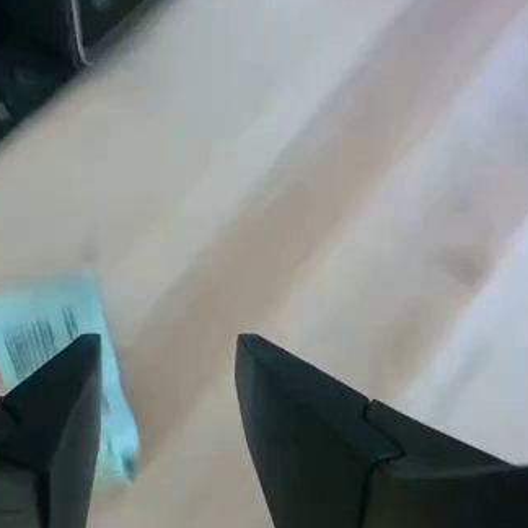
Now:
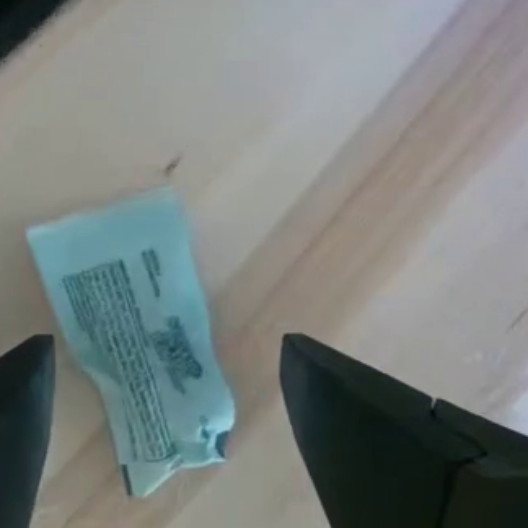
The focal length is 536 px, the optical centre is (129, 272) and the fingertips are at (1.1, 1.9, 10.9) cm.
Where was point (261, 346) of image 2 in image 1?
[160, 388]
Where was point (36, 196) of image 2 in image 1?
out of view
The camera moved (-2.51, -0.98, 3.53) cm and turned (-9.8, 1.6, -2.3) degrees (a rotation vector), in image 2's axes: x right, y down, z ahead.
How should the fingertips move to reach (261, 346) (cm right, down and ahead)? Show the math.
In image 1: (160, 388)
Lens distortion: small
With the camera's turn undone = (160, 388) rotated by (9.8, -1.6, 2.3) degrees = (142, 295)
Parallax in x = 142 - 261 = -119 px
Pixels from centre = 142 - 129 = 13 px
Depth = (focal length * move right - pixels from centre * move ahead) / parallax = (536 * (-2.51) - 13 * 3.53) / (-119) = (-1345.36 - 45.89) / (-119) = -1391.25 / (-119) = 11.7 cm
Right of the camera = (x - centre x) * depth / focal length = (261 - 129) * 11.7 / 536 = 2.9 cm
Down from the camera = (y - centre y) * depth / focal length = (346 - 272) * 11.7 / 536 = 1.6 cm
From the fingertips = (right, down, depth) - fingertips = (2.9, 1.6, 11.7) - (1.1, 1.9, 10.9) = (1.8, -0.3, 0.8) cm
If I closed now, would that point be between the fingertips? maybe
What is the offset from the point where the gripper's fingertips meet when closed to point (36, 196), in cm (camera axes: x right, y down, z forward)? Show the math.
In image 1: out of view, so can't triangulate
Depth ≈ 11.3 cm
Right of the camera = (x - centre x) * depth / focal length = (36 - 129) * 11.3 / 536 = -2.0 cm
Down from the camera = (y - centre y) * depth / focal length = (196 - 272) * 11.3 / 536 = -1.6 cm
From the fingertips = (right, down, depth) - fingertips = (-2.0, -1.6, 11.3) - (1.1, 1.9, 10.9) = (-3.1, -3.5, 0.4) cm
If I closed now, would that point be between the fingertips? no
